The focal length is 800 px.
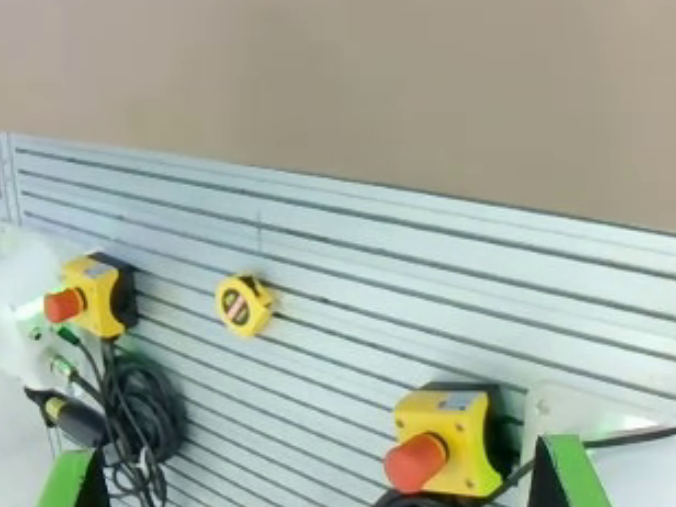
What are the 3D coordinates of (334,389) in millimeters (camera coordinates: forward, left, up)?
(765, 3, -131)

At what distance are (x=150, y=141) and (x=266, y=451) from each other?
1.325 ft

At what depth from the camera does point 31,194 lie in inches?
40.17

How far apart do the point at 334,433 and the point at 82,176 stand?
1.435 ft

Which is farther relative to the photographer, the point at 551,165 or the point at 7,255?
the point at 7,255

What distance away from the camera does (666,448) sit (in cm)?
53.1

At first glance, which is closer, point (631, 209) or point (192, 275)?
point (631, 209)

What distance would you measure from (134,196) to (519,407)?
48.9cm

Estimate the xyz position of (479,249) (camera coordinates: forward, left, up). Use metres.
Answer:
(0.611, -0.109, 0.003)

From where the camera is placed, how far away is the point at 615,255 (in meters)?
0.538

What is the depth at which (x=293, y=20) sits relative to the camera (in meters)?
0.485

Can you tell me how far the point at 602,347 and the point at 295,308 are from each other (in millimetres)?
309

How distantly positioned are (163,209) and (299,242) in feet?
0.648

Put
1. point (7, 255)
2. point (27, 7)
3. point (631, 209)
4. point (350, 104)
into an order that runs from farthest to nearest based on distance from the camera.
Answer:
point (7, 255)
point (27, 7)
point (350, 104)
point (631, 209)

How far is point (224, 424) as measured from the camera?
2.957ft

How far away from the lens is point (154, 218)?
2.835ft

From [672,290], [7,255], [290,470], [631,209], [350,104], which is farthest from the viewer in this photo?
[7,255]

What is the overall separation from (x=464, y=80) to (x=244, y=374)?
0.508m

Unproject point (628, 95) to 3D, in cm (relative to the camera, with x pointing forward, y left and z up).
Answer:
(36.8, -14.2, 7.6)

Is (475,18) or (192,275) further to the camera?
(192,275)

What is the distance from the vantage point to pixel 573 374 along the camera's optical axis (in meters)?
0.588

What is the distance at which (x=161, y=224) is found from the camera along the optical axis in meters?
0.860

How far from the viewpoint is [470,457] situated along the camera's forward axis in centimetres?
59.9
